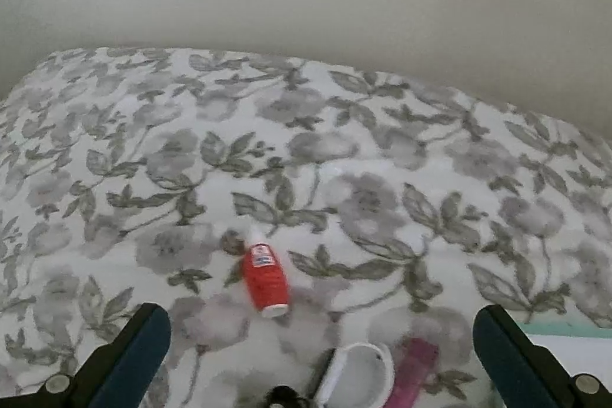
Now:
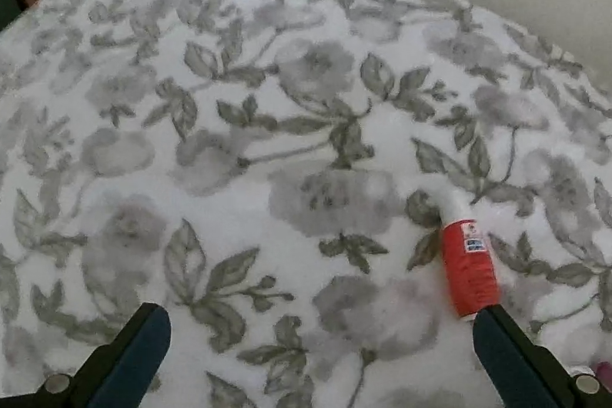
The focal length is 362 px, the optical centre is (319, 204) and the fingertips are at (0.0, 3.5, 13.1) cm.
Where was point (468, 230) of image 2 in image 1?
[257, 251]
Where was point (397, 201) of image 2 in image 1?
[213, 241]
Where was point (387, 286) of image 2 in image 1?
[210, 300]
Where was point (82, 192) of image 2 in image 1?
[29, 268]
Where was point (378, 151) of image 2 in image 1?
[207, 208]
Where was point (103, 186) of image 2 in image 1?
[41, 262]
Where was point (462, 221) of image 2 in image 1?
[253, 246]
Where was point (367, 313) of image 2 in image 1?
[198, 319]
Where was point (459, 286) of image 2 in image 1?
[253, 293]
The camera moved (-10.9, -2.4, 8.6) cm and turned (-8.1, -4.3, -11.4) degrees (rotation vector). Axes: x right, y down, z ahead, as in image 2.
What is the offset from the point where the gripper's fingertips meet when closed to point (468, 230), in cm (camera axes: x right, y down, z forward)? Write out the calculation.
Same point in image 1: (257, 251)
Lens distortion: small
Without the rotation = (257, 251) rotated by (8.1, 4.3, 11.4) degrees = (282, 189)
Parallax in x = 282 - 468 = -186 px
Pixels from centre = 282 - 319 = -37 px
Depth = (focal length * move right - pixels from centre * move ahead) / parallax = (362 * (-10.9) - (-37) * 8.6) / (-186) = (-3945.8 - (-318.2)) / (-186) = -3627.6 / (-186) = 19.5 cm
Right of the camera ≈ 8.6 cm
Down from the camera ≈ 1.5 cm
Offset = (right, down, depth) - fingertips = (8.6, 1.5, 19.5) - (0.0, 3.5, 13.1) = (8.6, -2.0, 6.4) cm
Would the fingertips close on that exact spot? no
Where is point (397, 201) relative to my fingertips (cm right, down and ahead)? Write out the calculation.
Same point in image 1: (213, 241)
Lens distortion: small
Without the rotation = (213, 241) rotated by (8.1, 4.3, 11.4) degrees = (242, 171)
Parallax in x = 242 - 397 = -155 px
Pixels from centre = 242 - 319 = -77 px
Depth = (focal length * move right - pixels from centre * move ahead) / parallax = (362 * (-10.9) - (-77) * 8.6) / (-155) = (-3945.8 - (-662.2)) / (-155) = -3283.6 / (-155) = 21.2 cm
Right of the camera = (x - centre x) * depth / focal length = (397 - 319) * 21.2 / 362 = 4.6 cm
Down from the camera = (y - centre y) * depth / focal length = (201 - 204) * 21.2 / 362 = -0.2 cm
Offset = (right, down, depth) - fingertips = (4.6, -0.2, 21.2) - (0.0, 3.5, 13.1) = (4.6, -3.7, 8.1) cm
Would the fingertips close on that exact spot? no
